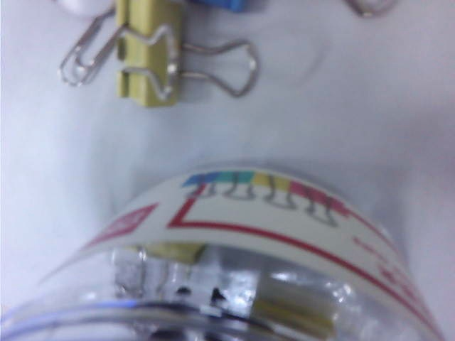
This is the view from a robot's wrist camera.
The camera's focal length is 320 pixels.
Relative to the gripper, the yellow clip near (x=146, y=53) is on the left.
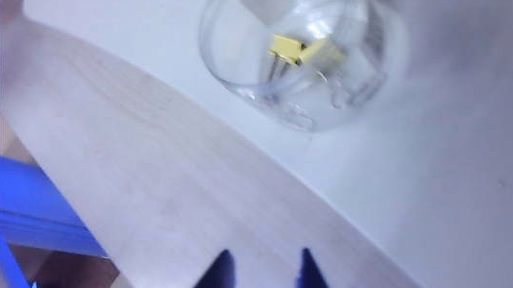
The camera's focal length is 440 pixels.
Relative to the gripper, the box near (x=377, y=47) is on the right.
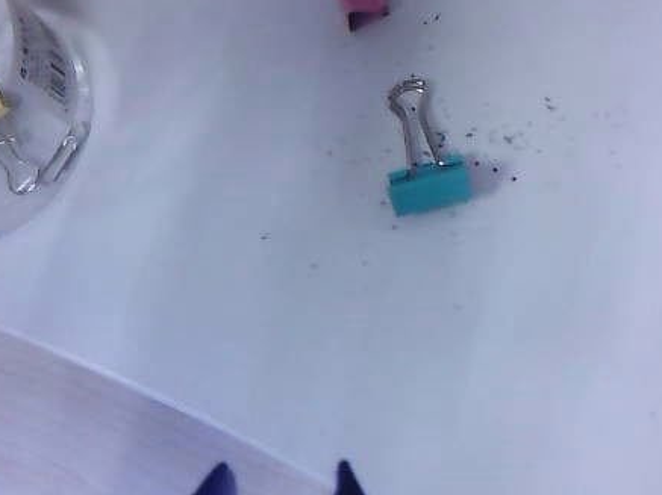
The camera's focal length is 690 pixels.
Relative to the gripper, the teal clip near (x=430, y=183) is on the right.
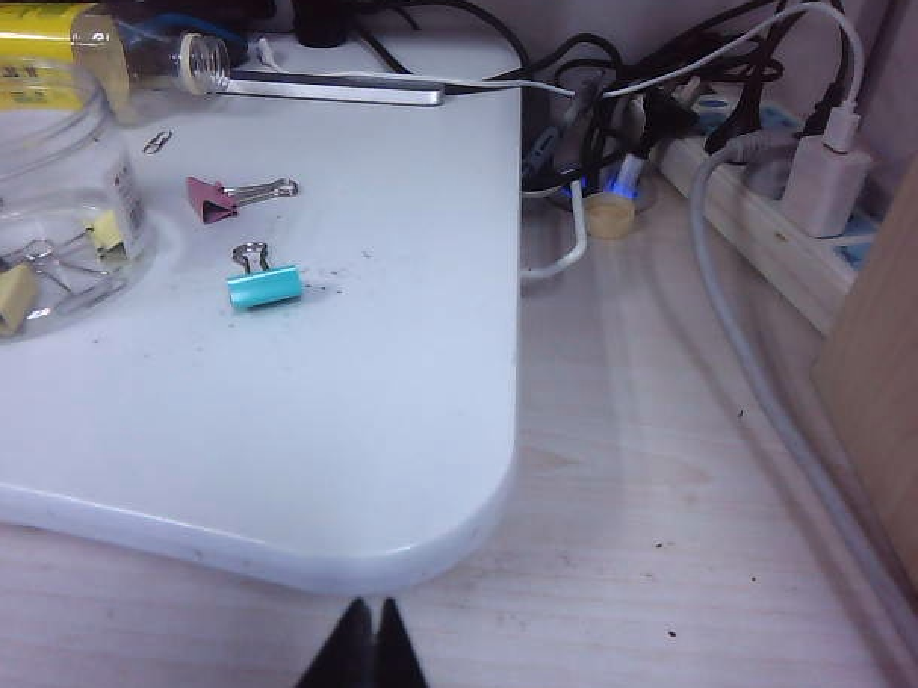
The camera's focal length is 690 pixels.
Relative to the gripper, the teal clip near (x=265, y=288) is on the left.
